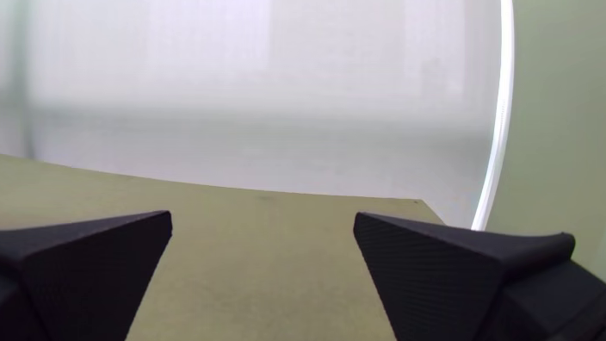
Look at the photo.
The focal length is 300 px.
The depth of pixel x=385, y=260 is 9 cm.
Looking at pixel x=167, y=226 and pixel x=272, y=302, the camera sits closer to pixel x=167, y=226.
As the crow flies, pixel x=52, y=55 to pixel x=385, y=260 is 88 cm.
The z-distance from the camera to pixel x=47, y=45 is 52 cm.
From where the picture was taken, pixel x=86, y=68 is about 56 cm away.
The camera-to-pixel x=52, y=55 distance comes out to 54 cm.
